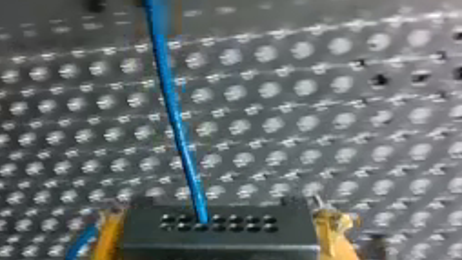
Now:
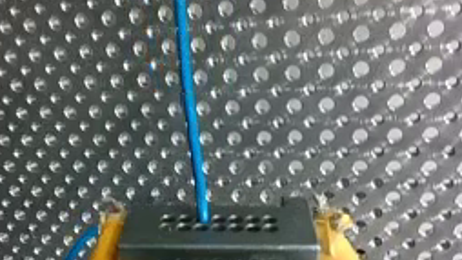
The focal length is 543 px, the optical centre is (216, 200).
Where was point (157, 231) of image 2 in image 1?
on the gripper
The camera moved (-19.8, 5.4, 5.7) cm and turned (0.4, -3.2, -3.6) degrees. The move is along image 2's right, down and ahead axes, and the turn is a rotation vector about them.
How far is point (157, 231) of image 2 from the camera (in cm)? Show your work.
In image 1: it moves with the camera, so can't triangulate
Depth by eye ≈ 11.9 cm
